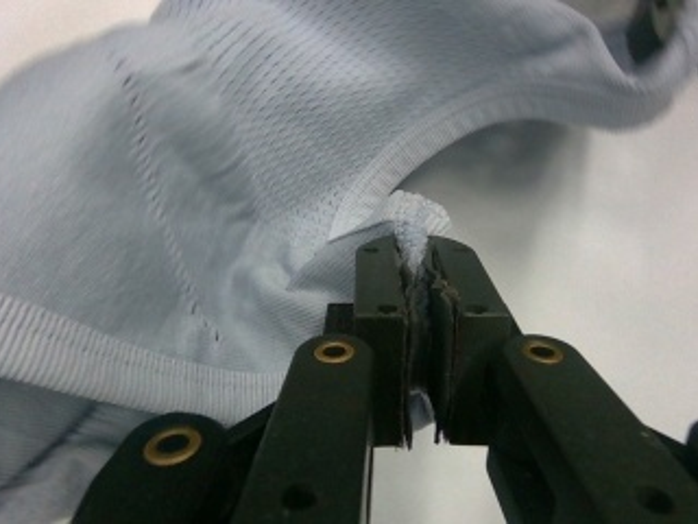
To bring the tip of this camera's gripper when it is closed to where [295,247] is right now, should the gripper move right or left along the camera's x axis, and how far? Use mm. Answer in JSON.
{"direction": "left", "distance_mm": 32}

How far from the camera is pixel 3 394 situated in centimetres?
12.8

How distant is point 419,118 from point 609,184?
4.21 inches

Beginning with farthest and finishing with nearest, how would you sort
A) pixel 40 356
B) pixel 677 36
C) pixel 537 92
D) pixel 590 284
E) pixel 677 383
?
pixel 590 284
pixel 677 383
pixel 537 92
pixel 677 36
pixel 40 356

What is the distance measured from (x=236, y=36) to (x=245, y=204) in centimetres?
5.3

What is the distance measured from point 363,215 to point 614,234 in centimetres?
11.2

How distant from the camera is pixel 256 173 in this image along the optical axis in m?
0.16

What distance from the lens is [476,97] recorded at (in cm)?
15.1

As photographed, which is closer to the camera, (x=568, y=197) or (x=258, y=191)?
(x=258, y=191)

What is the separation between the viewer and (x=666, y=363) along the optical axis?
16.6 cm

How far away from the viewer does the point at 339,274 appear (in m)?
0.14

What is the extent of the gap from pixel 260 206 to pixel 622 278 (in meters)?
0.14

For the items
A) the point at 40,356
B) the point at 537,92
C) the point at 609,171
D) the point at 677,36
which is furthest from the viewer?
the point at 609,171

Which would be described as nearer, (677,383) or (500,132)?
(677,383)

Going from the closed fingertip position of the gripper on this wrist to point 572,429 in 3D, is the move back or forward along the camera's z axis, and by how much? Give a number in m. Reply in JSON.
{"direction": "back", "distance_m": 0.057}

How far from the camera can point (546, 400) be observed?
0.199 feet

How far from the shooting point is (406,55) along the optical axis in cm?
14.8

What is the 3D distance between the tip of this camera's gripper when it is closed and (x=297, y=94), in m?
0.07

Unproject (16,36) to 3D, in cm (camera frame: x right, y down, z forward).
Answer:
(-20.3, -13.8, 29.4)

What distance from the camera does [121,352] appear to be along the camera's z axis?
11.1cm

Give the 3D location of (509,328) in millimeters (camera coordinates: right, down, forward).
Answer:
(26, 11, 77)

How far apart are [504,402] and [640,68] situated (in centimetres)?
10.6

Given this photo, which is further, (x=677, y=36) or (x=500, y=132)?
(x=500, y=132)

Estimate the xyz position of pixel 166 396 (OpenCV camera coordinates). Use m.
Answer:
(-0.045, 0.034, 0.120)

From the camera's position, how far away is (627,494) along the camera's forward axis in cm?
4.7

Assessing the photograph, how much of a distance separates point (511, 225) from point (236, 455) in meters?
0.17

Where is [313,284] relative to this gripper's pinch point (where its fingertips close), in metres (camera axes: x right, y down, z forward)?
(-0.025, 0.000, 0.040)
